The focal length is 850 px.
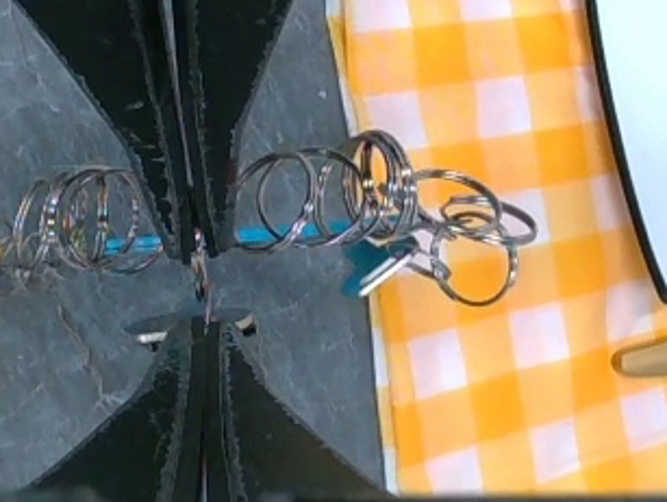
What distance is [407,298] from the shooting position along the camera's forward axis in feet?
1.16

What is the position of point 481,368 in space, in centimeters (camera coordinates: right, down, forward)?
(6.1, 4.9, 37.0)

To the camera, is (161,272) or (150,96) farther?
(161,272)

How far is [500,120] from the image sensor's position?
37.2 centimetres

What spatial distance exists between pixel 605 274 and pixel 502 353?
0.205ft

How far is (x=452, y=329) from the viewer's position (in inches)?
14.31

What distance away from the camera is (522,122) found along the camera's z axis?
1.236 feet

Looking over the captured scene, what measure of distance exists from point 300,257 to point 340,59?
0.266 feet

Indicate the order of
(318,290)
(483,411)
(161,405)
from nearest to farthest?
(161,405) < (318,290) < (483,411)

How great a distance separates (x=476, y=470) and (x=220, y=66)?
0.948ft

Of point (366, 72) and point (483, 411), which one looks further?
point (483, 411)

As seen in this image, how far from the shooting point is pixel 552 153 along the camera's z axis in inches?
15.09

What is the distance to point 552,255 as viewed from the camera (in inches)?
15.13

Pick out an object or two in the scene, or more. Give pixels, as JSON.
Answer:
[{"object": "turquoise tag", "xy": [370, 270]}]

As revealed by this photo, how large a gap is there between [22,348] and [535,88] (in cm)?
23.9

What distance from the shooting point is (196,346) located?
134mm

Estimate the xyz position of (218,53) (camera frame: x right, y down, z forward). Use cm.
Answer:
(-1.6, -2.7, 11.3)

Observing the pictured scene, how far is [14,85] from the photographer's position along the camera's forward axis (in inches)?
11.57
